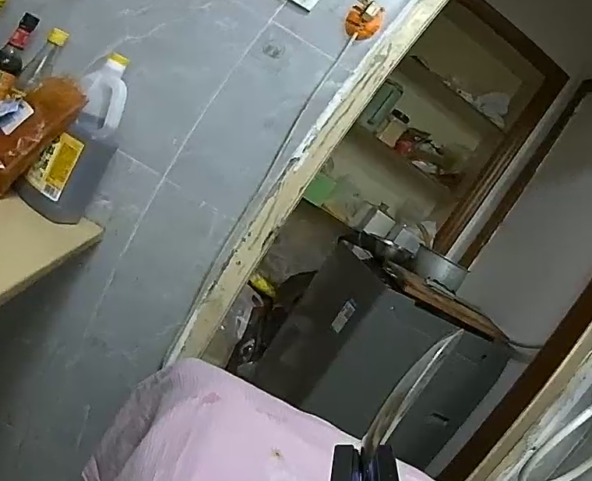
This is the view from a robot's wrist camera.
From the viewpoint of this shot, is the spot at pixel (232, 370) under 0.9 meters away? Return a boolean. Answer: False
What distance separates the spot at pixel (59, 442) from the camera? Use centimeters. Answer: 80.6 centimeters
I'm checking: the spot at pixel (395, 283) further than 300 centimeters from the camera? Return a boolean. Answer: False
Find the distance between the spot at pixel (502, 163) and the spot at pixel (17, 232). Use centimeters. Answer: 193.2 centimeters
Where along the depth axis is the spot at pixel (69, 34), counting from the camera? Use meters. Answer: 0.676 meters
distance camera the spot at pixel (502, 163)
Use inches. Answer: 77.8 inches
